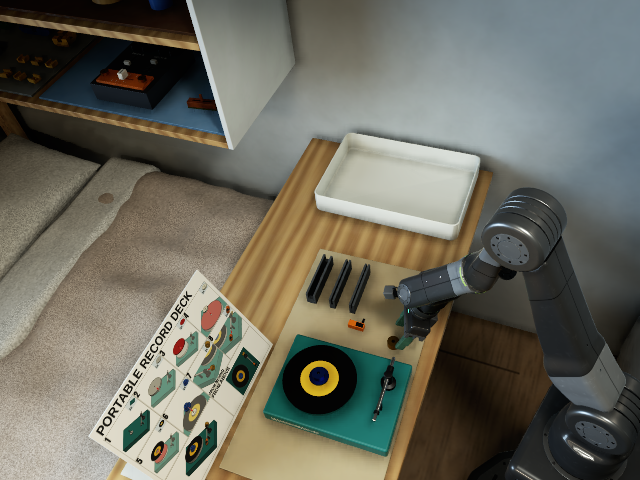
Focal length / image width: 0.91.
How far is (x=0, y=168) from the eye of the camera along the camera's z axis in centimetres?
235.4

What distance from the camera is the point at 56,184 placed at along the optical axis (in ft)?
7.683

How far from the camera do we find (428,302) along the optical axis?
1.152 metres

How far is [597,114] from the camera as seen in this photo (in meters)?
1.556

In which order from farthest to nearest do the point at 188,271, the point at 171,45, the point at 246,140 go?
the point at 246,140, the point at 188,271, the point at 171,45

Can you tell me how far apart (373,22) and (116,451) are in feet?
4.077

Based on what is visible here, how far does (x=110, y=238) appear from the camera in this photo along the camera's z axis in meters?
2.189

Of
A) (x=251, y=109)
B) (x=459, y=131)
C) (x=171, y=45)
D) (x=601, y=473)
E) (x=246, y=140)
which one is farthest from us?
(x=246, y=140)

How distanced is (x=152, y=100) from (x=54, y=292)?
824 millimetres

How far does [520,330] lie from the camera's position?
94.77 inches

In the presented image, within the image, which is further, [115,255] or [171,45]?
[115,255]

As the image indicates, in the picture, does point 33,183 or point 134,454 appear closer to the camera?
point 134,454

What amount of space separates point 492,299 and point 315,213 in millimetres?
940

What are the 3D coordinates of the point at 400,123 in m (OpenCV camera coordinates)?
(0.254, -0.367, 1.837)

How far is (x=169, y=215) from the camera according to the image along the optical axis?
2.233 metres

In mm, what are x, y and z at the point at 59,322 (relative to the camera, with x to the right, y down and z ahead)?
(-876, 278, 1962)

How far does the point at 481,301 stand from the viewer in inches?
93.29

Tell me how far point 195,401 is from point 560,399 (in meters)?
0.810

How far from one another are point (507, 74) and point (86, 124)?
1.775 metres

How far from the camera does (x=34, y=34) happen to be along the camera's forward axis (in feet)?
6.694

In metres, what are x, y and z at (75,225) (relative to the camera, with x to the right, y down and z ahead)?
(-0.931, -0.055, 2.221)

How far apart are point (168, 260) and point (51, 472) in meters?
0.764
